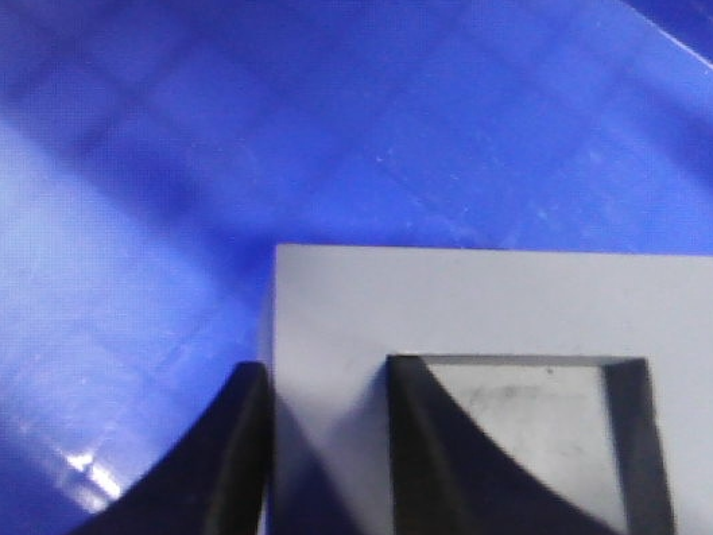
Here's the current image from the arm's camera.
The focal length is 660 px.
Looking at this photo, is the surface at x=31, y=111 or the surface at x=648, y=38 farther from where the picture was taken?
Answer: The surface at x=648, y=38
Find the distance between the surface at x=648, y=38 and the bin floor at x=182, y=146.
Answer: About 18.7 cm
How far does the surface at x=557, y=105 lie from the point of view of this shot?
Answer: About 24.9 cm
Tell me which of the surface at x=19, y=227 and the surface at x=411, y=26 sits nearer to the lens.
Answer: The surface at x=19, y=227
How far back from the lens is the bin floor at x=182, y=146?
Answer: About 21.7 cm
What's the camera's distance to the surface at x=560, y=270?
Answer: About 13.9 cm
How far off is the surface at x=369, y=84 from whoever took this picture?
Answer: About 23.7 cm
